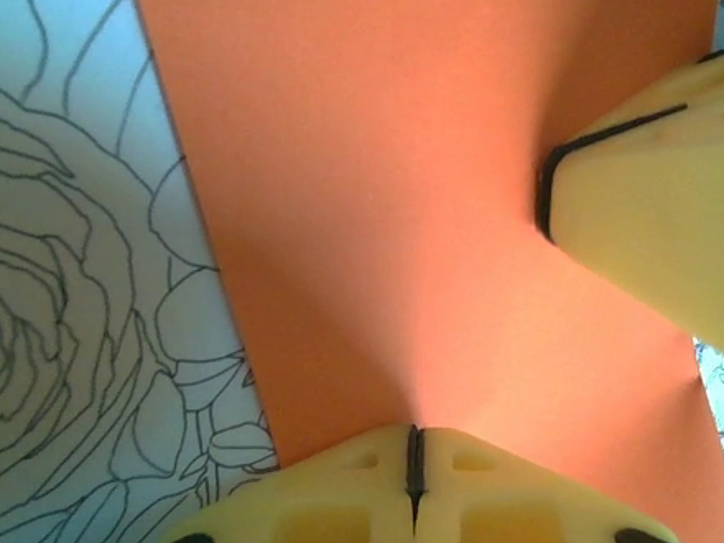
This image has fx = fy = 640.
[INFO] point x=487, y=433 z-depth: 0.107 meters
[INFO] point x=303, y=127 z-depth: 0.070 meters
[INFO] point x=349, y=10 observed depth: 0.069 meters
[INFO] point x=343, y=32 distance to camera: 0.070 meters
[INFO] point x=101, y=499 camera depth: 0.069 meters
[INFO] lens-to-point x=226, y=420 distance: 0.076 meters
[INFO] depth reading for point x=111, y=377: 0.066 meters
